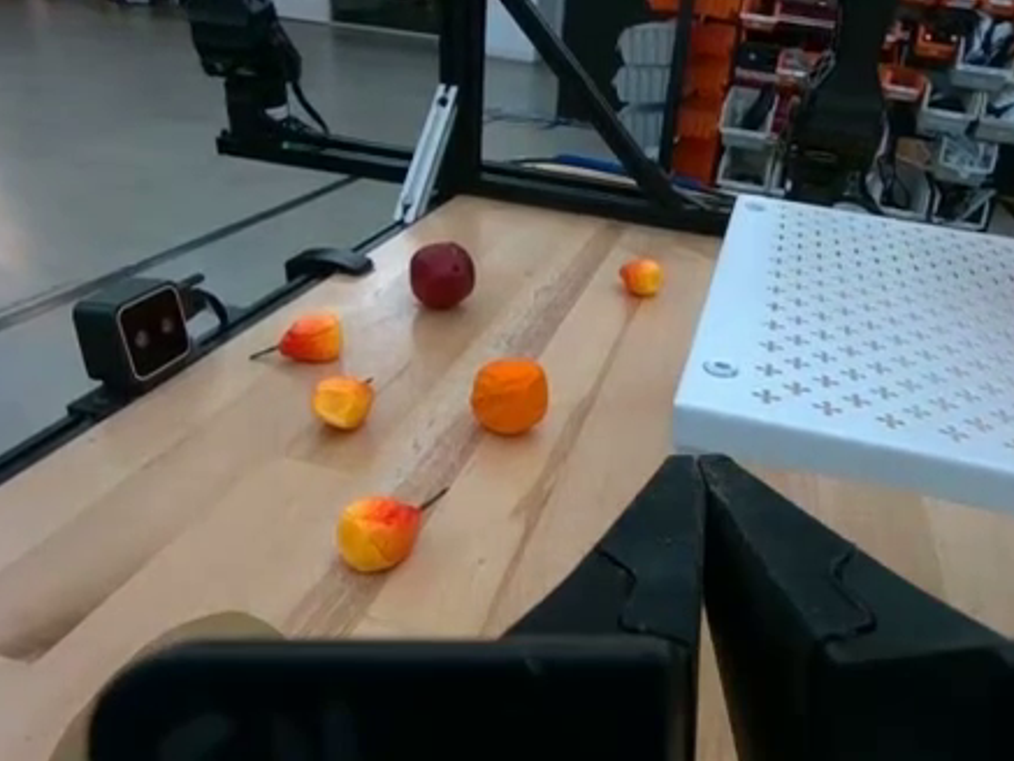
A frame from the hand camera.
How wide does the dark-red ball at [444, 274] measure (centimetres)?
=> 4.4
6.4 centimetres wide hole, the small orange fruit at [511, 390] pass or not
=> Yes
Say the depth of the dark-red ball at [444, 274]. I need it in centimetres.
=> 52.6
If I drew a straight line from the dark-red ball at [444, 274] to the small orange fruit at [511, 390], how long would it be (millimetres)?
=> 166
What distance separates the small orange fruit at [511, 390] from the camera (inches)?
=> 15.5
